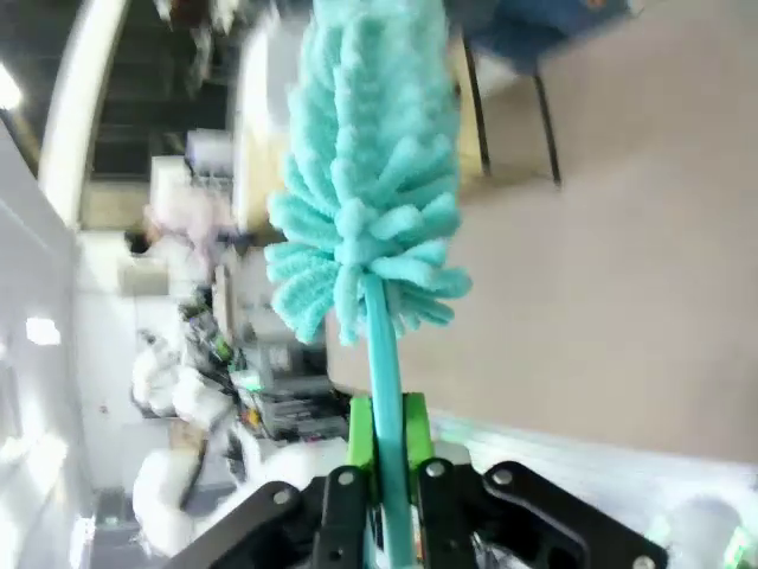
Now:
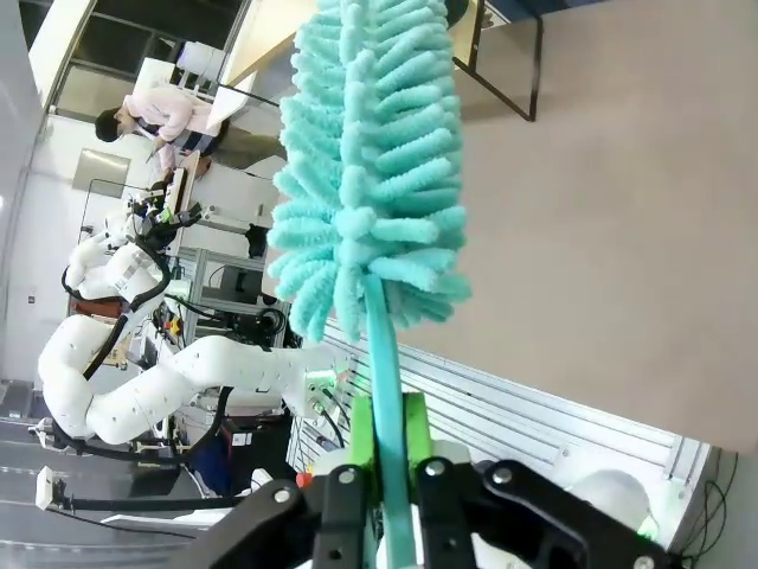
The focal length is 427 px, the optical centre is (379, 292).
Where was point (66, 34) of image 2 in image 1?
[73, 152]
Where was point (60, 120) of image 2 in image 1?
[89, 235]
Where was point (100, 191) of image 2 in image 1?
[147, 294]
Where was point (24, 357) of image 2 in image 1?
[109, 464]
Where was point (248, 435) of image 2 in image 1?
hidden
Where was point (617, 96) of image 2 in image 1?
[637, 142]
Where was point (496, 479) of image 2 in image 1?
on the gripper
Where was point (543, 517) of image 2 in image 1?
on the gripper
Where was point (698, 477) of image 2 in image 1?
out of view
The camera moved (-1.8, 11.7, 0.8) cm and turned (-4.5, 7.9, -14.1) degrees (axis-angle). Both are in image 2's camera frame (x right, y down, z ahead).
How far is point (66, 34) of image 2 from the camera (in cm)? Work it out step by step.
In image 1: (73, 152)
Lens distortion: too large to triangulate
Depth by eye ≈ 402.0 cm
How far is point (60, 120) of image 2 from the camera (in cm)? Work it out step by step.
In image 1: (89, 235)
Lens distortion: too large to triangulate
Depth by eye ≈ 449.1 cm
